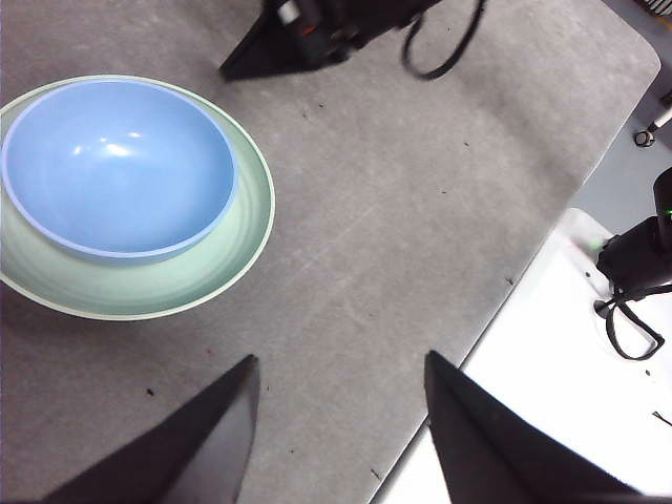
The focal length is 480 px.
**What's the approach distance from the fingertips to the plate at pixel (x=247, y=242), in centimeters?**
Roughly 20.5 cm.

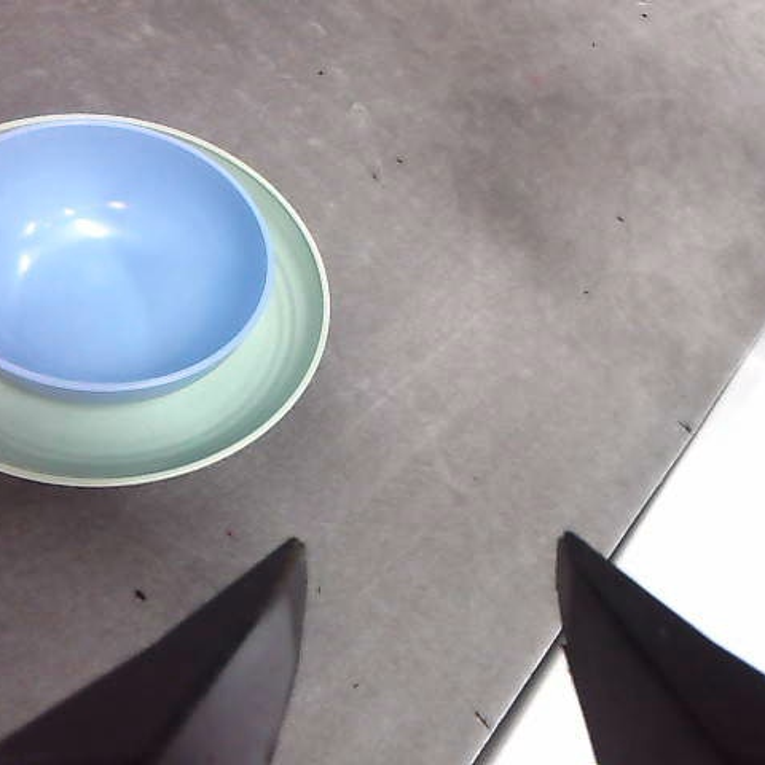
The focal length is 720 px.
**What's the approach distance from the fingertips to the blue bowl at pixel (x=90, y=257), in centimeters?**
Roughly 22.7 cm.

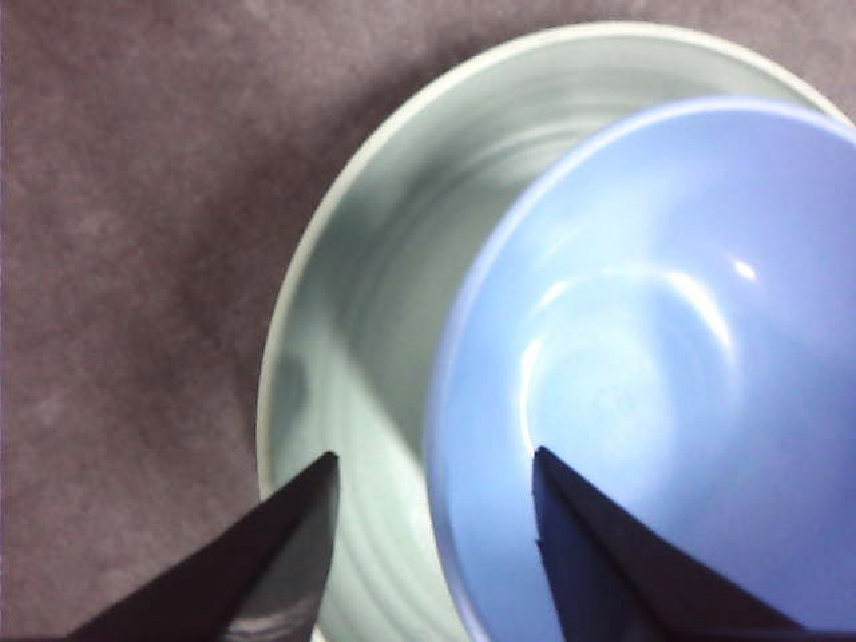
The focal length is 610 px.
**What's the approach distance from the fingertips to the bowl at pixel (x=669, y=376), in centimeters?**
Roughly 5.4 cm.

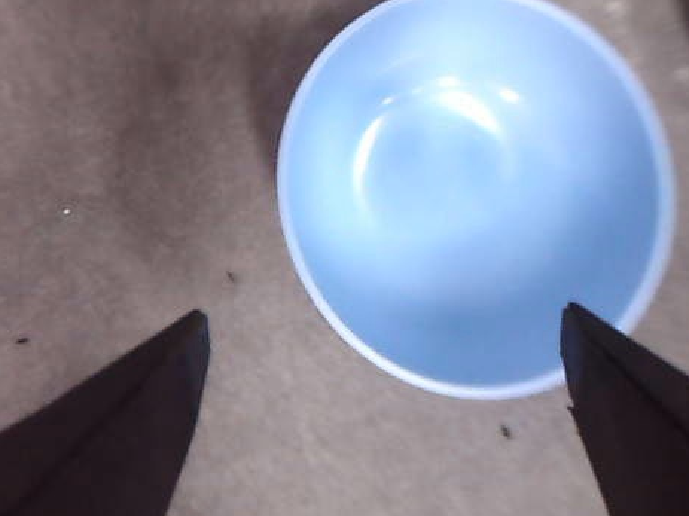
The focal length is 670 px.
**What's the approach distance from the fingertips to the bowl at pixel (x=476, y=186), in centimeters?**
Roughly 14.9 cm.

